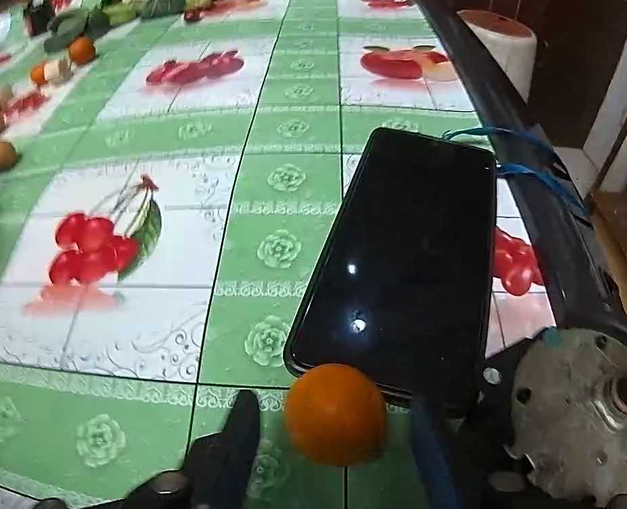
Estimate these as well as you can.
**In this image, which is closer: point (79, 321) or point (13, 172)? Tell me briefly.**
Going with point (79, 321).

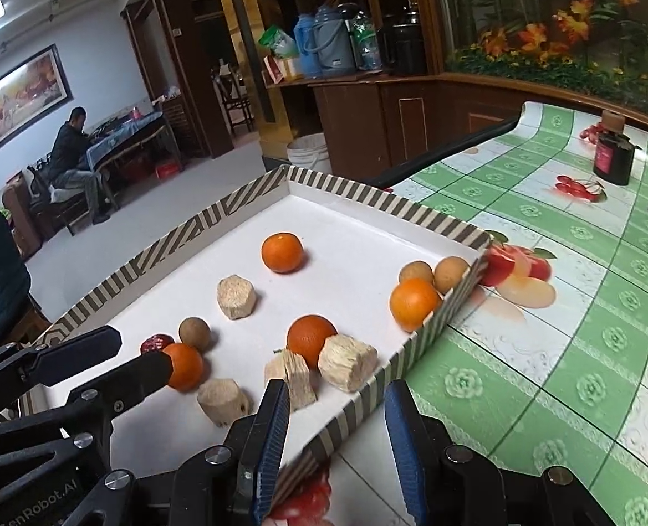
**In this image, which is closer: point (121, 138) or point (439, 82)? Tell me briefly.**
Going with point (439, 82).

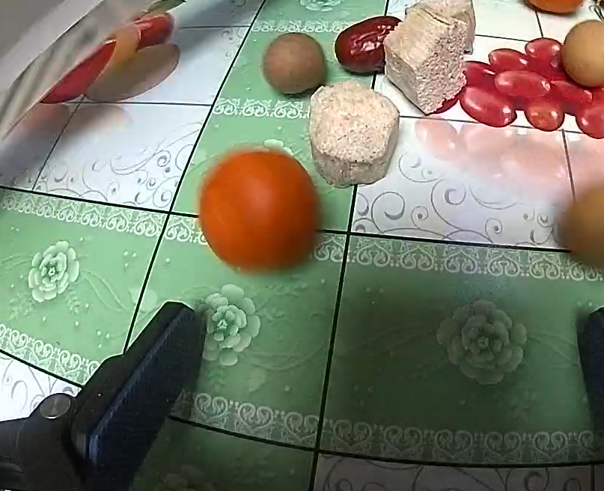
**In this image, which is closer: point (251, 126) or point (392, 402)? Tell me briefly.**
Going with point (392, 402).

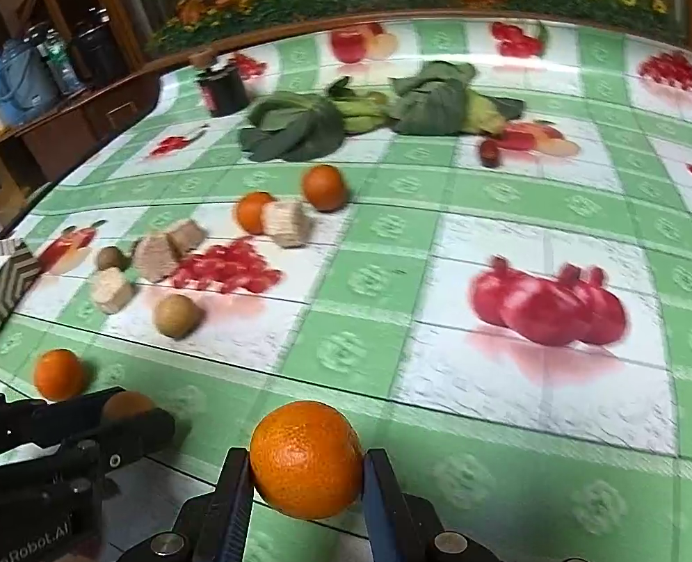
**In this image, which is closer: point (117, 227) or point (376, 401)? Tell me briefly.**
Going with point (376, 401).

